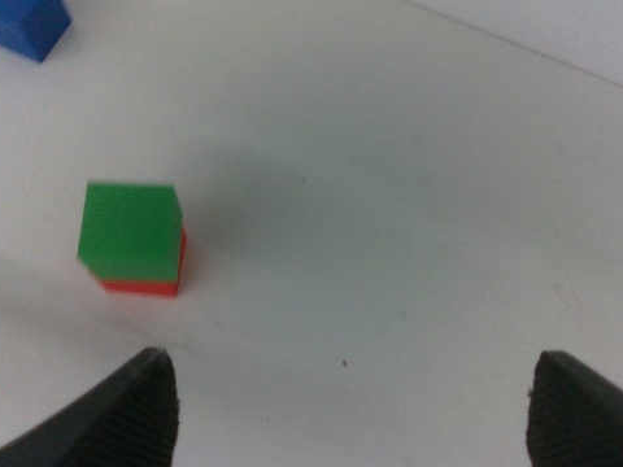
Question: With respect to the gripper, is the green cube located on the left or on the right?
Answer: Pretty sure it's left.

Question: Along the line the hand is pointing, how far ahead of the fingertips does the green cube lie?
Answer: Still 23.5cm.

